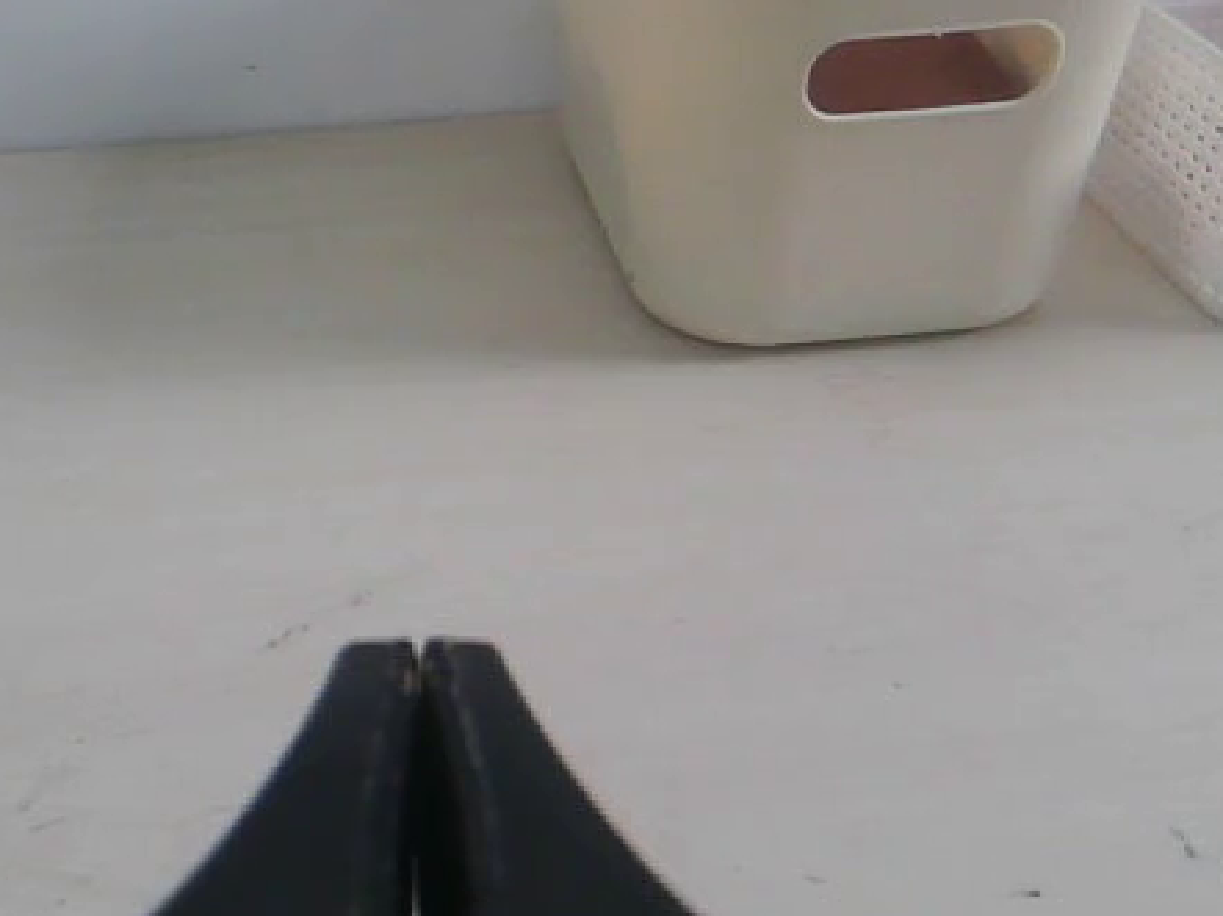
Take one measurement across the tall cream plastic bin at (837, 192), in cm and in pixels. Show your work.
Physical size ≈ 21.3 cm
Opposite edges: (566, 78), (1127, 51)
Size in pixels = √((1127 - 566)² + (78 - 51)²) = 562 px
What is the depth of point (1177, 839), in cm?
31.1
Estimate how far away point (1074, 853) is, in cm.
31.0
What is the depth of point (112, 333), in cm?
52.2
